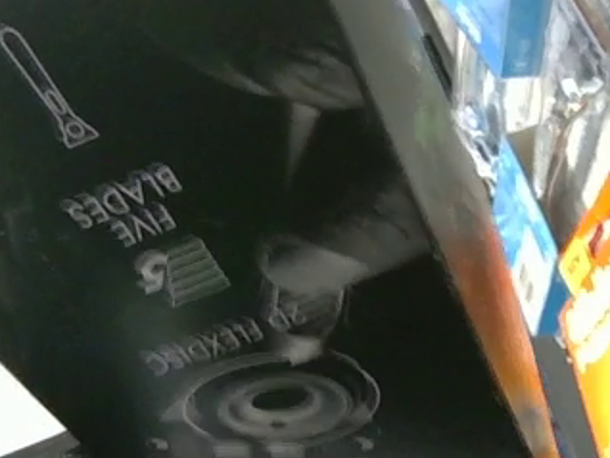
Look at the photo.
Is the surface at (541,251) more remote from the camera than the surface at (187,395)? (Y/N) Y.
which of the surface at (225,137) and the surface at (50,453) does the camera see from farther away Comparing the surface at (225,137) with the surface at (50,453), the object at greater depth is the surface at (50,453).
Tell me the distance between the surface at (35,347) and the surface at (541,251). The actual distance between the surface at (35,347) and the surface at (541,251) is close to 28 centimeters.
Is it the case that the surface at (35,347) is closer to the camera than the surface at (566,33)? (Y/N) Y.
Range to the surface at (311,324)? The camera is separated from the surface at (311,324) by 9 centimeters.
